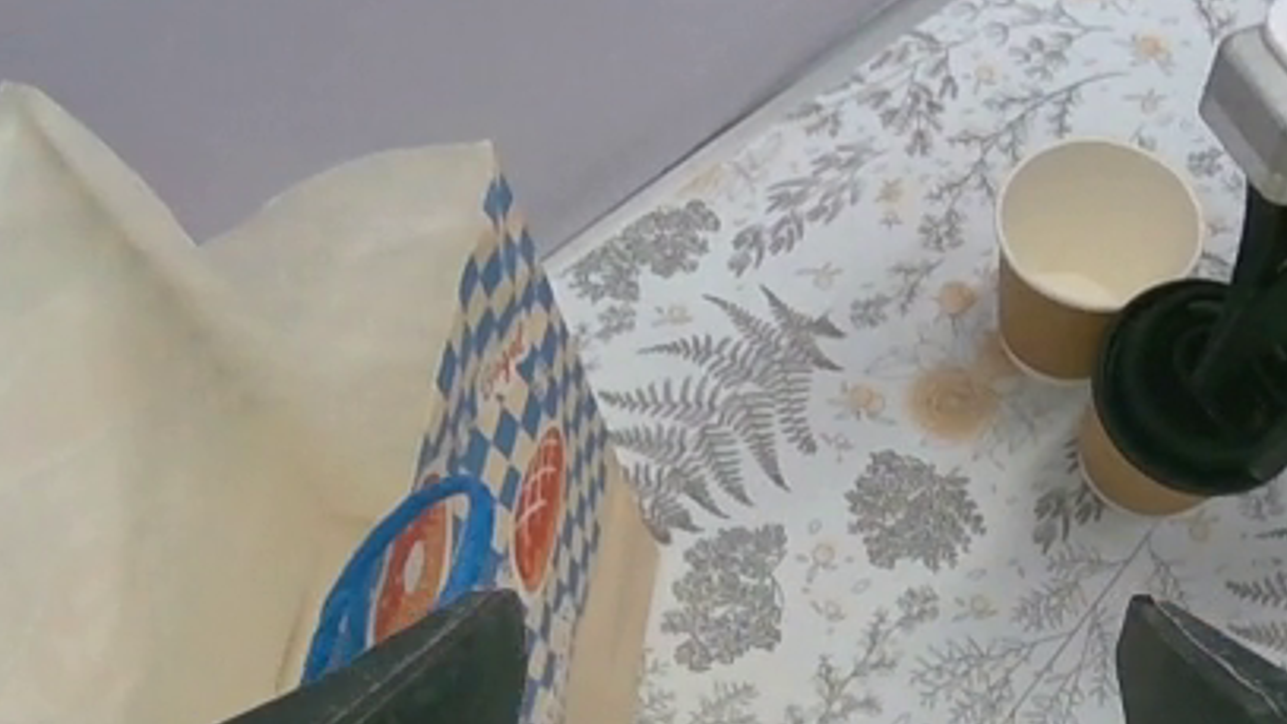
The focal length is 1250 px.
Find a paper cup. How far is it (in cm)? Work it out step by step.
Location: (1098, 219)
Edges: (1001, 325), (1159, 161)
Apparent size = √((1159 - 1001)² + (325 - 161)²) = 228 px
True size ≈ 9.7 cm
Distance from the camera = focal length × true size / apparent size = 1250 × 9.7 / 228 = 53.2 cm
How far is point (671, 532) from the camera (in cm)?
55.8
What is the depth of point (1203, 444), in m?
0.47
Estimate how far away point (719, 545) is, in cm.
55.6
